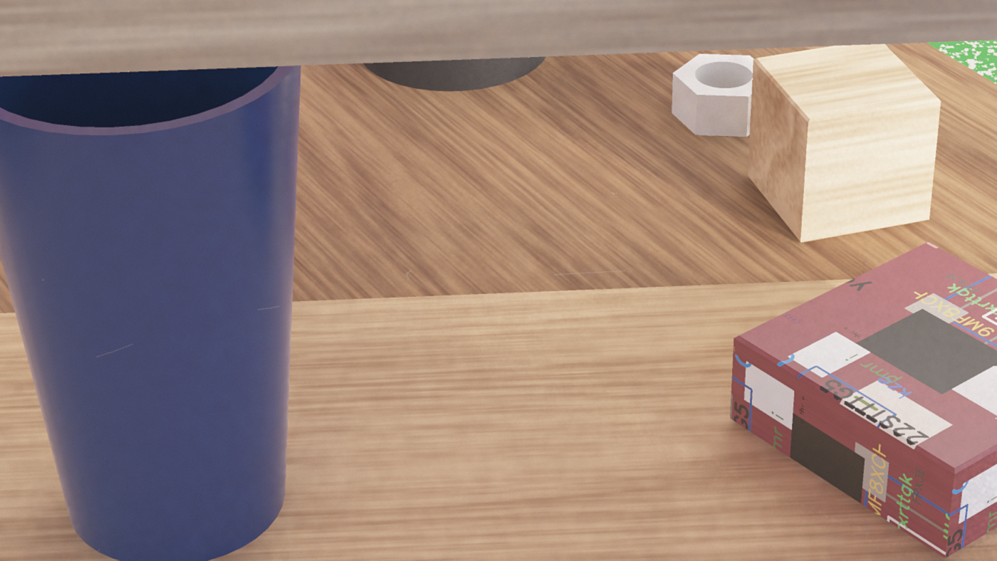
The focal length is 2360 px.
The cup located at 157,295 to the box located at 886,393, how far?
The distance from the cup located at 157,295 to the box located at 886,393 is 16.0 centimeters.

The nut located at 714,95 to the cube located at 842,139, how far?
The distance from the nut located at 714,95 to the cube located at 842,139 is 6.6 centimeters.

The spot at pixel 264,390 to the spot at pixel 171,114, how far?
The distance from the spot at pixel 264,390 to the spot at pixel 171,114 is 6.3 centimeters.

The spot at pixel 612,219 to the spot at pixel 562,33, how far?
The distance from the spot at pixel 612,219 to the spot at pixel 562,33 is 38.8 centimeters.

The spot at pixel 549,460 to the spot at pixel 167,394, how far?
The distance from the spot at pixel 549,460 to the spot at pixel 167,394 is 9.9 centimeters.

Does the spot at pixel 171,114 lie farther from the camera than the nut located at 714,95? (yes/no)
No.

What's the range from the camera to the cube located at 842,139?
Relative to the camera, the cube located at 842,139 sits at a depth of 62.2 centimeters.

Camera-to-spot at pixel 612,219 range?
Relative to the camera, the spot at pixel 612,219 sits at a depth of 64.8 centimeters.

